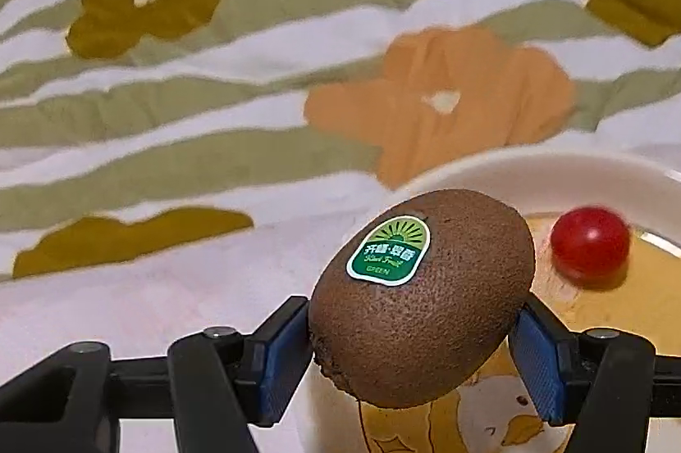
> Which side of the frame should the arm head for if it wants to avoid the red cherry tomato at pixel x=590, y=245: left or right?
left
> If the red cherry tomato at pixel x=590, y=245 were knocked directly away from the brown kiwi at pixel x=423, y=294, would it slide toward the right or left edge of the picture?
right
